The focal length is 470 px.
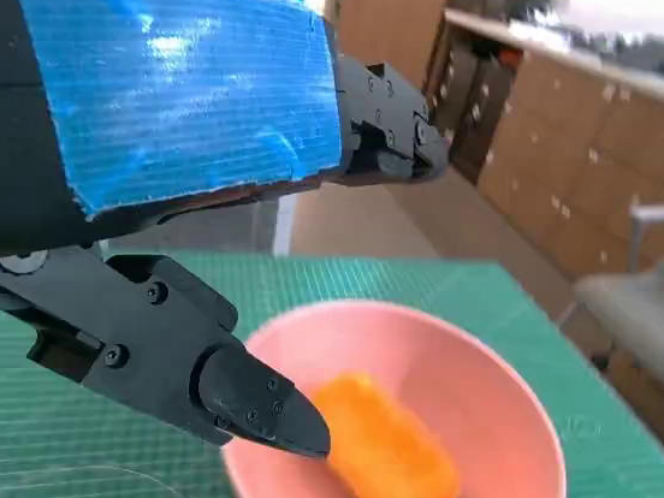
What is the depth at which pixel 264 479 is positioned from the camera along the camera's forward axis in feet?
0.845

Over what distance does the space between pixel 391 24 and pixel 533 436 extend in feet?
11.355

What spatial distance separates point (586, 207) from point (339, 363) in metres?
1.821

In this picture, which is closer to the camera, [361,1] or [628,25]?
[628,25]

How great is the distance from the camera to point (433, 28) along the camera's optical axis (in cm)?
314.3

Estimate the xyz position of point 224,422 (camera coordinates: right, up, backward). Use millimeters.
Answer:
(-22, -35, -95)

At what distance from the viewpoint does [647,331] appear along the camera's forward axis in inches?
41.03

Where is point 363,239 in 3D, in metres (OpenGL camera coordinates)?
(0.131, 0.036, -1.935)

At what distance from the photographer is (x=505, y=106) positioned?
2339 millimetres

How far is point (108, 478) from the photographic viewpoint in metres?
0.296

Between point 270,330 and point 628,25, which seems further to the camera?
point 628,25

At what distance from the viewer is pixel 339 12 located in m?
3.493

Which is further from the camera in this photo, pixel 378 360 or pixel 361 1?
pixel 361 1

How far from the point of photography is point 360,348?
0.355 meters

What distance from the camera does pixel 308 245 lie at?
1813 millimetres

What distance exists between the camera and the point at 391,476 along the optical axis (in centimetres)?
26.6

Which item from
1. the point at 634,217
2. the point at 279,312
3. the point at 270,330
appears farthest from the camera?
the point at 634,217

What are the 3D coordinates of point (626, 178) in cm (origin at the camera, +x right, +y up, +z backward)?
(107.3, 25.7, -168.7)

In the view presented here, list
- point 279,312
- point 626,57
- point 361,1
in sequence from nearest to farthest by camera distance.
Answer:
point 279,312, point 626,57, point 361,1

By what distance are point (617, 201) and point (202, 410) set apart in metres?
1.972

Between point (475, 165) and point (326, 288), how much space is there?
2.310 meters

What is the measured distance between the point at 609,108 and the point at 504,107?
649 mm

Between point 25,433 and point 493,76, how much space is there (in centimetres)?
262.7
